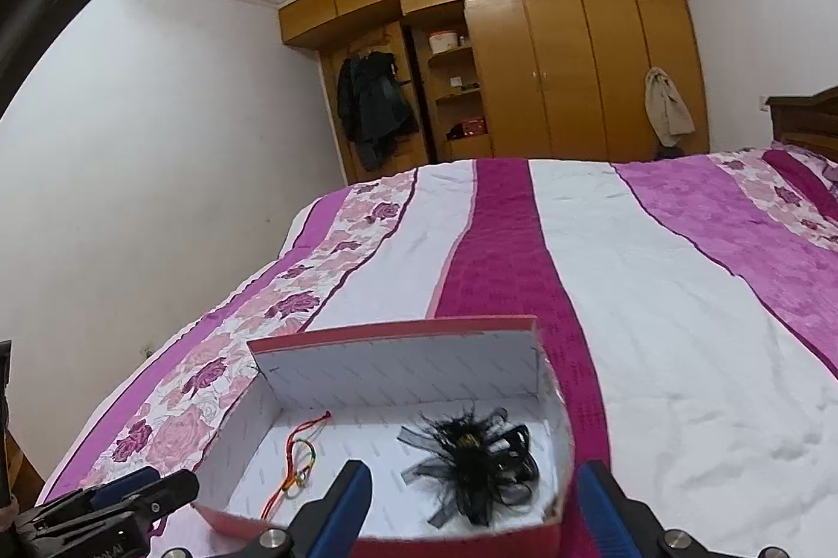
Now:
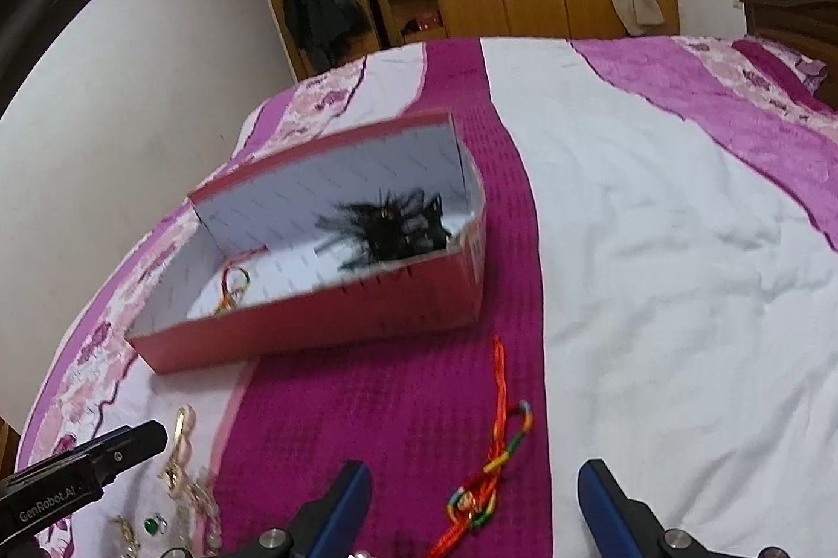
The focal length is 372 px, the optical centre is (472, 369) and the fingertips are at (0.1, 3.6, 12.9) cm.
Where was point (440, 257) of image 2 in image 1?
[535, 525]
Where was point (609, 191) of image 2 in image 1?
[675, 399]
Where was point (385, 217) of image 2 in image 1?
[472, 446]
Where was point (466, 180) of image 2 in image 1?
[541, 386]
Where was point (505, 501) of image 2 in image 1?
out of view
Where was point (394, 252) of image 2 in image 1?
[483, 488]
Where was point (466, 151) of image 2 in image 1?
[544, 360]
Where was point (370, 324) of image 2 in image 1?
out of view
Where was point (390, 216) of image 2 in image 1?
[476, 444]
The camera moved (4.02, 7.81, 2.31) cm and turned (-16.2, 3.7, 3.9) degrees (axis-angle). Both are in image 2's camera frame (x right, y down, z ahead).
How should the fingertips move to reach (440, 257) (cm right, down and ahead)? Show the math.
Match in image 1: (535, 525)
Lens distortion: too large to triangulate
Depth ≈ 16.6 cm
Right of the camera ≈ -1.5 cm
Down from the camera ≈ -5.2 cm
Offset = (right, down, depth) - fingertips = (-1.5, -5.2, 16.6) - (0.1, 3.6, 12.9) = (-1.6, -8.8, 3.7) cm
Between the fingers? no
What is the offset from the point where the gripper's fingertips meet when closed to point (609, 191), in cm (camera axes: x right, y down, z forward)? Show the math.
Match in image 1: (675, 399)
Lens distortion: too large to triangulate
Depth ≈ 25.9 cm
Right of the camera ≈ 11.0 cm
Down from the camera ≈ -14.3 cm
Offset = (right, down, depth) - fingertips = (11.0, -14.3, 25.9) - (0.1, 3.6, 12.9) = (10.9, -17.9, 13.0) cm
Between the fingers? no
